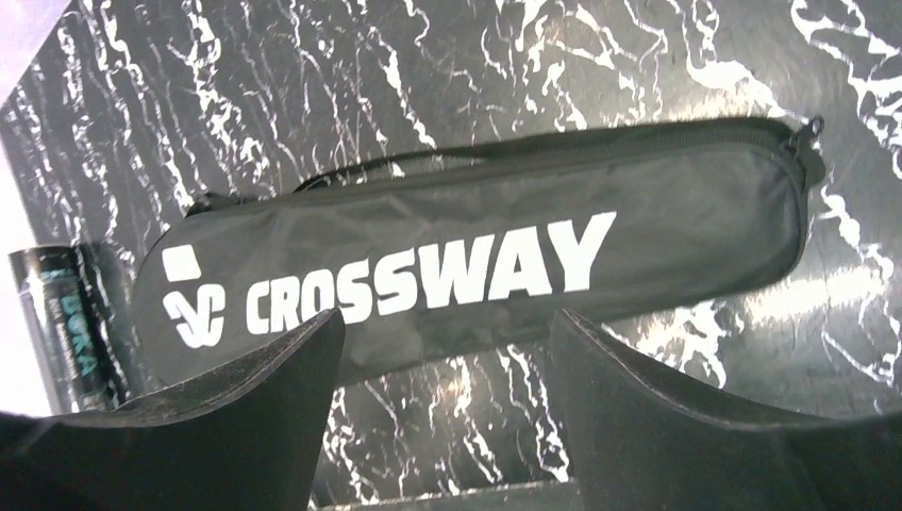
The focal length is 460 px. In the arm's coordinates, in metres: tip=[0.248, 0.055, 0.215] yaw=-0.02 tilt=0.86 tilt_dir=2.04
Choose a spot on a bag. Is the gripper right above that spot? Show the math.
Bag: pixel (621, 223)
Spot straight below the gripper: (580, 260)
Error right in the picture ≈ 0.026 m
Error up in the picture ≈ 0.026 m
Picture right, in the arm's axes = (cos(yaw), sin(yaw)) = (cos(-0.02), sin(-0.02)) = (1.000, -0.020)
Picture up, in the arm's axes = (-sin(yaw), cos(yaw)) = (0.020, 1.000)
Move = error right · picture right + error up · picture up = 0.026 · (1.000, -0.020) + 0.026 · (0.020, 1.000) = (0.027, 0.025) m
New position = tip + move = (0.248, 0.055) + (0.027, 0.025) = (0.275, 0.080) m
Length of the move = √(0.027² + 0.025²) = 0.037 m
Lined up (within 0.02 m)? 0.037 ≥ 0.02, so no
